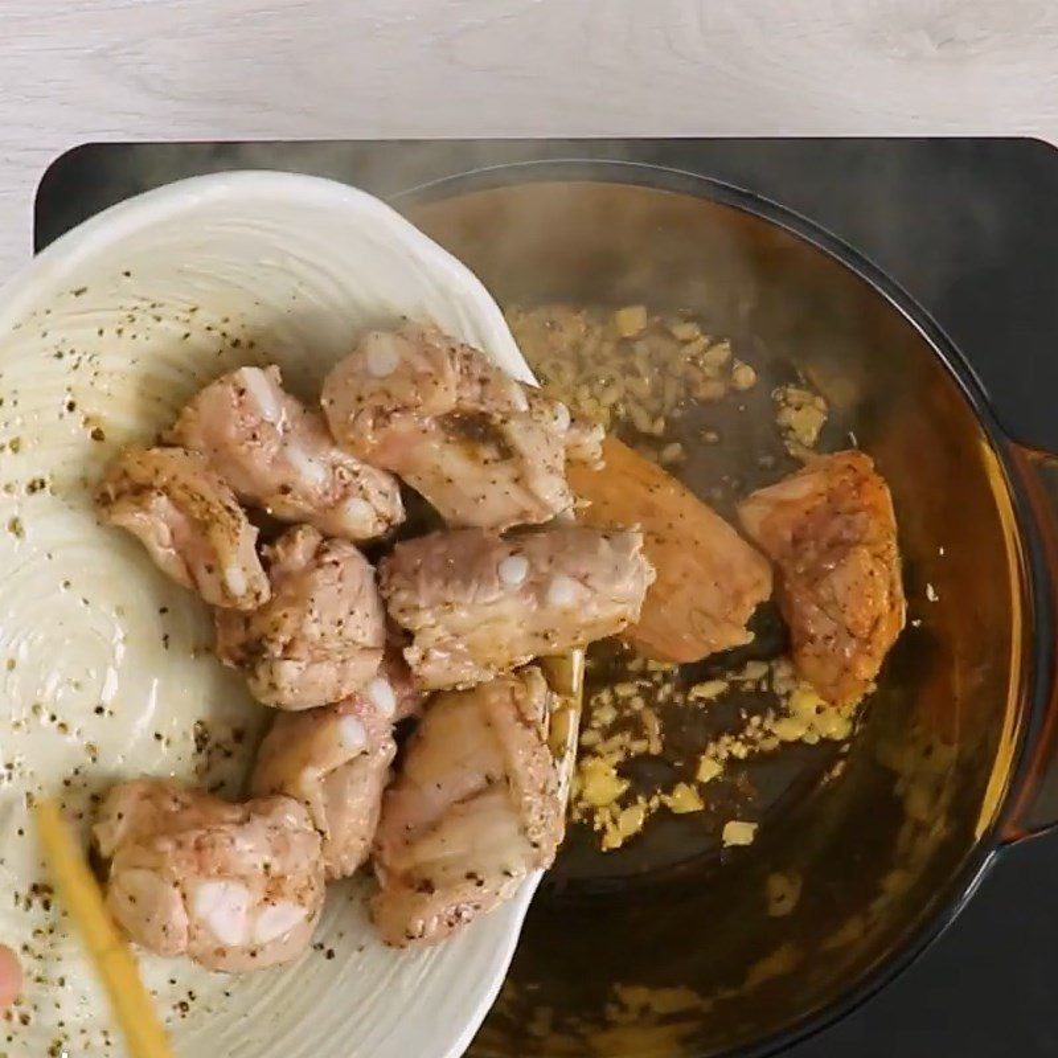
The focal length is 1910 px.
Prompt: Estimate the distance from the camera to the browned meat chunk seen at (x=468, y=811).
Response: Around 13.9 inches.

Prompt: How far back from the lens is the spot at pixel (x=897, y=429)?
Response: Around 16.8 inches.

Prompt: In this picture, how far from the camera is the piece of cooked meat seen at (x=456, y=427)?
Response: Around 13.8 inches.

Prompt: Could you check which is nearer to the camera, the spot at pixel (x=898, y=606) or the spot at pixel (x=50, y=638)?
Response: The spot at pixel (x=50, y=638).

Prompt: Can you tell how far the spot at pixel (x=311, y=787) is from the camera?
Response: Around 13.7 inches.

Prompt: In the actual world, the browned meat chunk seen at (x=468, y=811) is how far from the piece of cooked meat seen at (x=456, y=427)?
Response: Around 2.8 inches.

